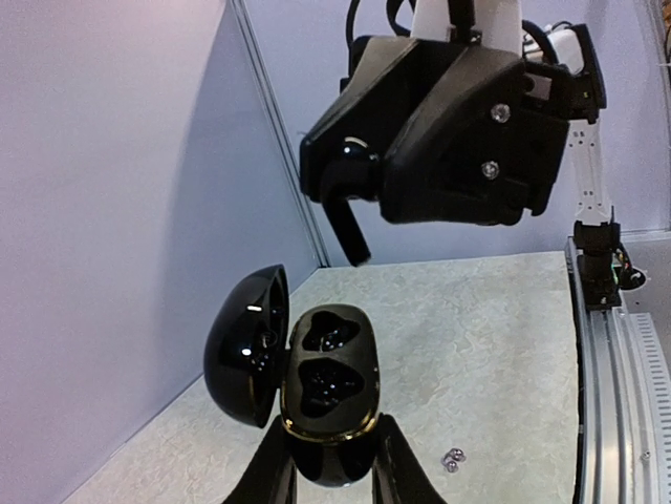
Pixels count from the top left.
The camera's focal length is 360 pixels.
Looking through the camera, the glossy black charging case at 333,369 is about 8 cm away.
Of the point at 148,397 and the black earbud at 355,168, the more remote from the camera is the point at 148,397.
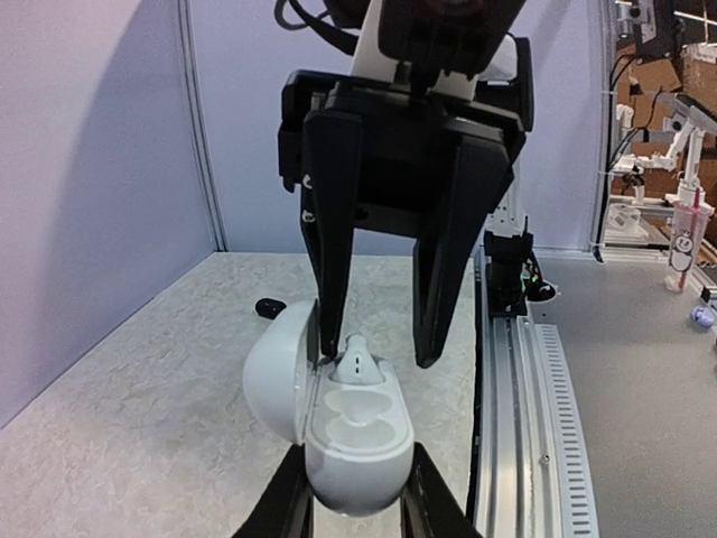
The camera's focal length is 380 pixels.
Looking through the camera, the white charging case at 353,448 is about 7 cm away.
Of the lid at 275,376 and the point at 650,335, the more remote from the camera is the point at 650,335.
